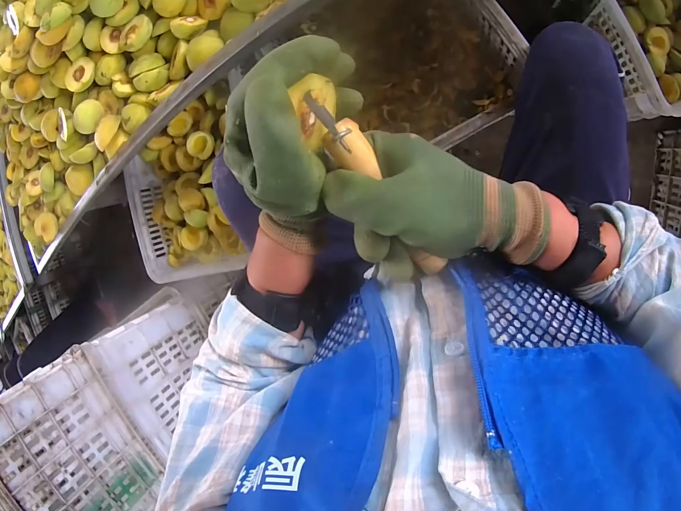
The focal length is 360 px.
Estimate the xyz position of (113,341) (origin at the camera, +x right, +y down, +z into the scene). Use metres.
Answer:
(-0.398, 0.144, 0.526)

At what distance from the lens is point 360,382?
19.2cm

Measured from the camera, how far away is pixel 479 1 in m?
0.415

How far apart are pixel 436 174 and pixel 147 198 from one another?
0.749 meters

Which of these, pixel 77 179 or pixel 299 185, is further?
pixel 77 179

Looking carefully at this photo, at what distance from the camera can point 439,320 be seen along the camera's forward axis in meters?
0.219

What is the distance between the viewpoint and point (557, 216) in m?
0.196

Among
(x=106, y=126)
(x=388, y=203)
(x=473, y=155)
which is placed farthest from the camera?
(x=473, y=155)

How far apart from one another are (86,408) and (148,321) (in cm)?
22.0

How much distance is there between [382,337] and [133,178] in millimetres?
725

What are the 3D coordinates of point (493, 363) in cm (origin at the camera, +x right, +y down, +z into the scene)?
(7.5, 5.4, 16.3)

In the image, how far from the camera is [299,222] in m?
0.253

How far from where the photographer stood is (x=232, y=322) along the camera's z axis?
284 mm

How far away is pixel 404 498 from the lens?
0.123 m

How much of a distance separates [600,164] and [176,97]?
508mm

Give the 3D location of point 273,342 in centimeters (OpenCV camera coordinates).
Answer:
(-5.5, 6.9, 28.2)

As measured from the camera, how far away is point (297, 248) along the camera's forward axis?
258 millimetres

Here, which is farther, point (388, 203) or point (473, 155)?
point (473, 155)

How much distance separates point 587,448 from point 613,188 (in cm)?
28.6

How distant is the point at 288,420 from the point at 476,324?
0.118m

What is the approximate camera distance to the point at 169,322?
651 millimetres

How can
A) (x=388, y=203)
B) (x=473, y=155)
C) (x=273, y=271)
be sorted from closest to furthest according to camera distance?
(x=388, y=203)
(x=273, y=271)
(x=473, y=155)

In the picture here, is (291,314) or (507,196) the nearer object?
(507,196)
